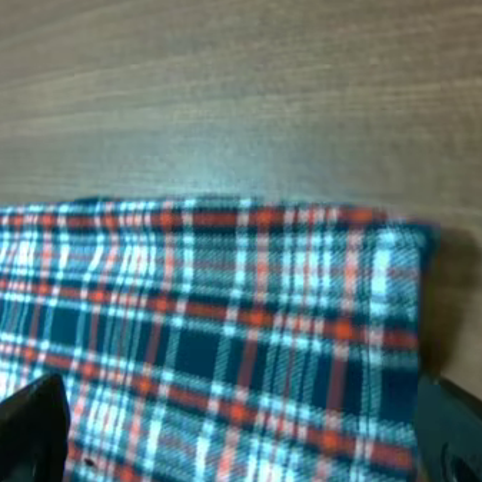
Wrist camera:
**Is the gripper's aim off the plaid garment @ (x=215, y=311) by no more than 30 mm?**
nope

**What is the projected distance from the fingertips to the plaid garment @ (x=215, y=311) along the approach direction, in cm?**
approximately 8.6 cm

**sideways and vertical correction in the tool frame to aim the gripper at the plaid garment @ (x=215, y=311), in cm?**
left: 1.6 cm / down: 3.7 cm

